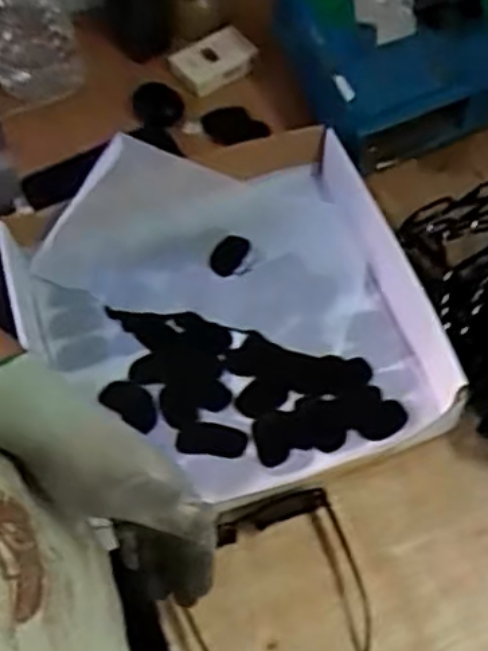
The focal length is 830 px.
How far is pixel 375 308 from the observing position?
801 millimetres

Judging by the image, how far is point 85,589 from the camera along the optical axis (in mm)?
515

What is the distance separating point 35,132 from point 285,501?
559 mm

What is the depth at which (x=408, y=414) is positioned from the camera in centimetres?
75.2

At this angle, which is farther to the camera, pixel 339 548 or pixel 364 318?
pixel 364 318

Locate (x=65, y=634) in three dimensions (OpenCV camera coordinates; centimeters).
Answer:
(-9.7, 17.0, 46.8)

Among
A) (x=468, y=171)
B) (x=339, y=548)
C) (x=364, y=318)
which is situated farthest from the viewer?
(x=468, y=171)

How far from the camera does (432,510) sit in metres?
0.714

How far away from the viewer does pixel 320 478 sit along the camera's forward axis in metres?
0.726

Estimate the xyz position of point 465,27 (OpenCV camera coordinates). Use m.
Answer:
(0.229, -0.306, 0.852)

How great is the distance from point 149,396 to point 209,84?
39.1cm

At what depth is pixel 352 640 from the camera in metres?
0.660

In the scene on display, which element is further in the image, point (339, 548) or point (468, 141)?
point (468, 141)

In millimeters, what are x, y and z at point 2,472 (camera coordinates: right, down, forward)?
(-134, 83, 485)

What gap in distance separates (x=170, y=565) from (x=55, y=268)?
1.288 ft

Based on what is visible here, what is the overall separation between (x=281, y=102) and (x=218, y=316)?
0.275 meters

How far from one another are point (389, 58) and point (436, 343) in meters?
0.300

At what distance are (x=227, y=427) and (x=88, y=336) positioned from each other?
163 mm

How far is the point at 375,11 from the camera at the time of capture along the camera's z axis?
857 millimetres

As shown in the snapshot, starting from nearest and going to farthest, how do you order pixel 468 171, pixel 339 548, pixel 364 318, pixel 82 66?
pixel 339 548, pixel 364 318, pixel 468 171, pixel 82 66

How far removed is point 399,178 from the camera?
905 millimetres

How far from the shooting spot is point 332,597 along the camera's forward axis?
2.223 ft

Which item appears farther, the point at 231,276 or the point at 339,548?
the point at 231,276
